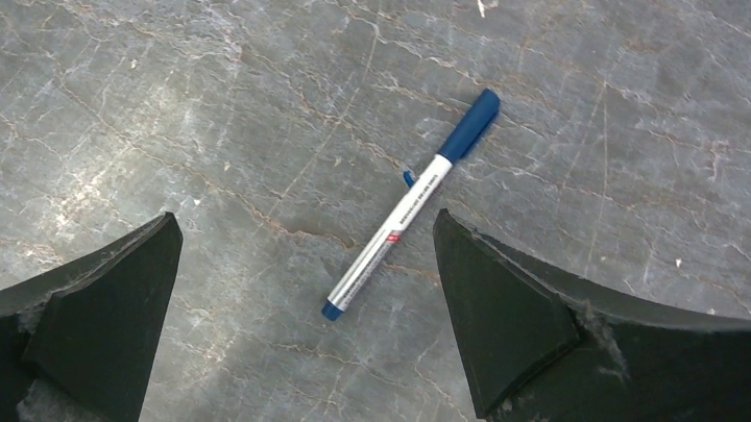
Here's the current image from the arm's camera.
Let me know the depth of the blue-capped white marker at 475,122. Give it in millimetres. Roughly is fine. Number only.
229
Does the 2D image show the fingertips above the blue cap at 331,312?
yes
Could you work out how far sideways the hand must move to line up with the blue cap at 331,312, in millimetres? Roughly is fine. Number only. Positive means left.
-11
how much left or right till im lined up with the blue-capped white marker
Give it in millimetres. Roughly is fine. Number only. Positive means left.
-85
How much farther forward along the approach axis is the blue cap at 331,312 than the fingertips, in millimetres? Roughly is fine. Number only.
7
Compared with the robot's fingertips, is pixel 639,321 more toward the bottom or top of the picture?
bottom
